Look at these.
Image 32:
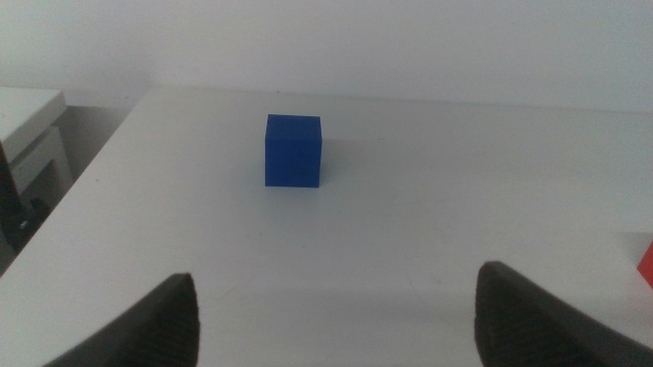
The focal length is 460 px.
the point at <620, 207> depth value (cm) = 44.0
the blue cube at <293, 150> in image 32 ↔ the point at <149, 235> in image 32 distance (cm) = 13.9
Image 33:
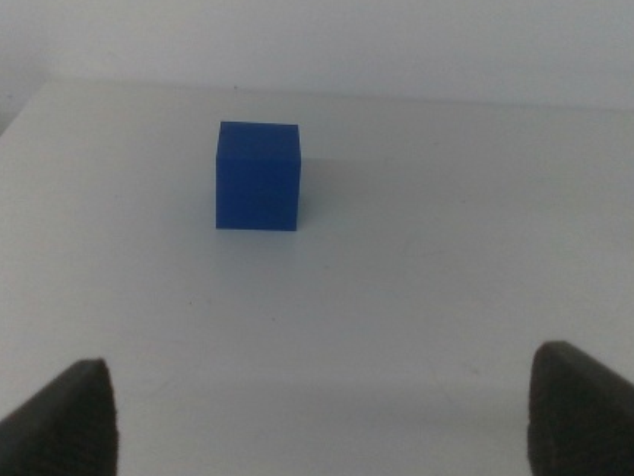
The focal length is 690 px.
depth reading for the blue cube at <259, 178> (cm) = 41.2
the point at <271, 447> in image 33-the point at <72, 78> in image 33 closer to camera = point at <271, 447> in image 33
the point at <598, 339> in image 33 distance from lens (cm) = 37.0
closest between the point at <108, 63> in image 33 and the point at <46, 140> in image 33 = point at <46, 140> in image 33
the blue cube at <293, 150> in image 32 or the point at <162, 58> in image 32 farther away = point at <162, 58> in image 32
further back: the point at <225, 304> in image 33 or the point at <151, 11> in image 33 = point at <151, 11> in image 33
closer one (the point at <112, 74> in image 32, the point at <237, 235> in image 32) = point at <237, 235> in image 32
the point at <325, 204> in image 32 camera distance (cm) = 41.9
